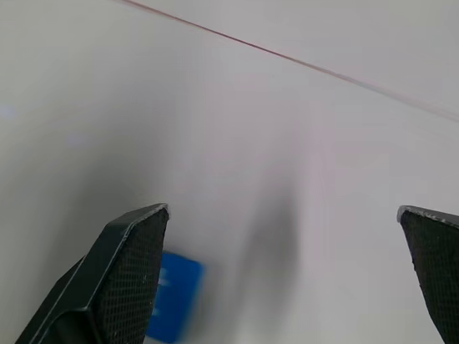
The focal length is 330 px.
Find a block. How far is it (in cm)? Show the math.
Pixel: (175, 306)
Endpoints: (163, 342), (184, 257)
Apparent size = √((184 - 163)² + (342 - 257)²) = 88 px
Real size ≈ 3.2 cm
Distance = focal length · real size / apparent size = 330 · 3.2 / 88 = 12.0 cm
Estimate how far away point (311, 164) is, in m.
0.181
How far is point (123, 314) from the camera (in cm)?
6.7
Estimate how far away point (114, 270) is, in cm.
6.4
